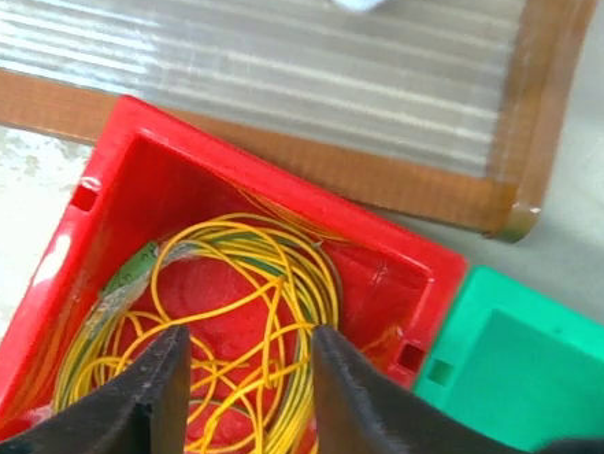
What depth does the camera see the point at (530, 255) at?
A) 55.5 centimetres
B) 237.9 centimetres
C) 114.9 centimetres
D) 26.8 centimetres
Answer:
D
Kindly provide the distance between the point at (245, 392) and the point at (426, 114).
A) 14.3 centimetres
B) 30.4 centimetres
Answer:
A
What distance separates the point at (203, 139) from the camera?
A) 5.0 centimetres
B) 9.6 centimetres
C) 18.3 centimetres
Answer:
C
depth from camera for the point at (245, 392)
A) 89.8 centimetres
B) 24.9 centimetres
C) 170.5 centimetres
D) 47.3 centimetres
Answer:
B
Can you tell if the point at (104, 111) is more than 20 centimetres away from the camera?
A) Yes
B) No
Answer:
A
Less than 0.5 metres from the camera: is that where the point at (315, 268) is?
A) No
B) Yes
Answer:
B
